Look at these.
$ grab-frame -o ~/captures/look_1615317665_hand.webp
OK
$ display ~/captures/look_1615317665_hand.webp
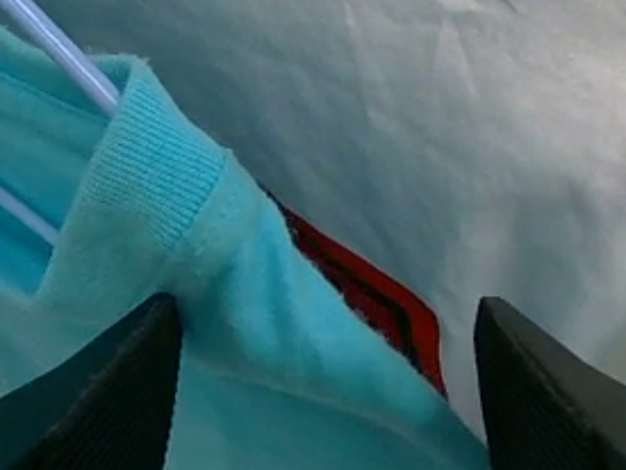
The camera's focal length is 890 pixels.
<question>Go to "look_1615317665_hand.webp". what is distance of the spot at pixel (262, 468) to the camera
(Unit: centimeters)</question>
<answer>17.9 cm</answer>
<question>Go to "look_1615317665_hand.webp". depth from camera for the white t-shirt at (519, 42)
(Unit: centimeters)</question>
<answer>17.0 cm</answer>
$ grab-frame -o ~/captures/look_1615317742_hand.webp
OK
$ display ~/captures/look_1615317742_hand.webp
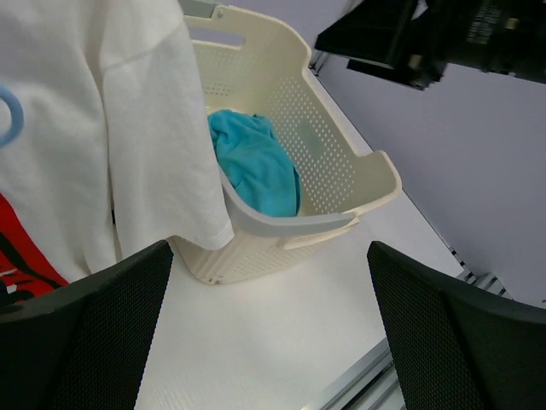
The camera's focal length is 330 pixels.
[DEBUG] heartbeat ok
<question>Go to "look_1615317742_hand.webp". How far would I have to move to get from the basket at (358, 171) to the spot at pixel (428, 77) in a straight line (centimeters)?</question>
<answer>20.6 cm</answer>
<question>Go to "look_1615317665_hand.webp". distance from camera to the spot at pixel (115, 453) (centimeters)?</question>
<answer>10.9 cm</answer>
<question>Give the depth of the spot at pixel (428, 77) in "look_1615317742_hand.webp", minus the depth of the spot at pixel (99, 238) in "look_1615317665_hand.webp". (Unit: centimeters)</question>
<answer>16.2 cm</answer>
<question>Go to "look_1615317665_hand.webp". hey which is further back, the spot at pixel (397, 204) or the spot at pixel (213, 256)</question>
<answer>The spot at pixel (397, 204)</answer>
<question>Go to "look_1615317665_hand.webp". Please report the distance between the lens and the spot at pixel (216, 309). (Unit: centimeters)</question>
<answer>13.6 cm</answer>
